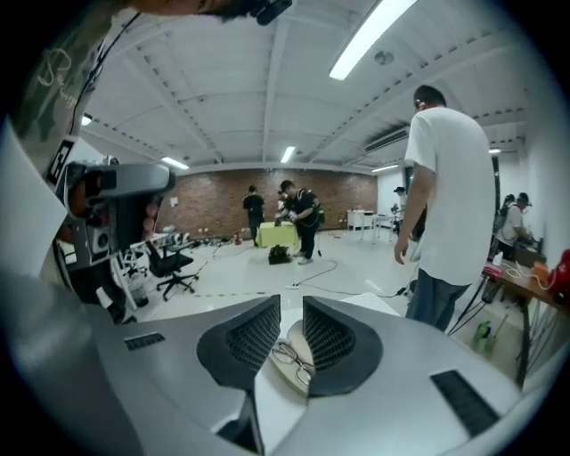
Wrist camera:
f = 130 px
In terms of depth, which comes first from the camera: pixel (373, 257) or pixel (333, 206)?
Pixel (373, 257), by the look of it.
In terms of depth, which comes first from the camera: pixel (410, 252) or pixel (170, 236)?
Pixel (410, 252), by the look of it.
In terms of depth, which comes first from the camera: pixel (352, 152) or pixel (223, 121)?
Pixel (223, 121), by the look of it.
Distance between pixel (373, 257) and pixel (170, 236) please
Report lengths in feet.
Around 18.6 feet.
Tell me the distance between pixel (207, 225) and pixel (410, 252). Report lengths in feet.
About 20.0 feet apart.
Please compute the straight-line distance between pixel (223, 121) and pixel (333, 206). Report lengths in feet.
I'd say 14.8 feet.
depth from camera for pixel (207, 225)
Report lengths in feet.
It's about 14.5 feet away.
